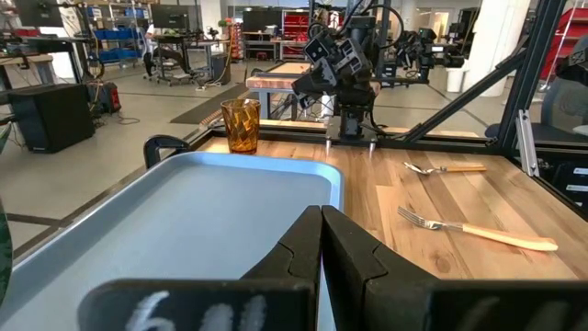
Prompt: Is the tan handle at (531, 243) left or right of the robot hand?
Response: Right.

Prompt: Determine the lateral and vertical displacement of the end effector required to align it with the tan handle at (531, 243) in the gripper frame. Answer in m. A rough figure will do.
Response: 0.30 metres right, 0.17 metres down.

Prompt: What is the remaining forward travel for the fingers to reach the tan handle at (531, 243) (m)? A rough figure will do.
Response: 0.24 metres.

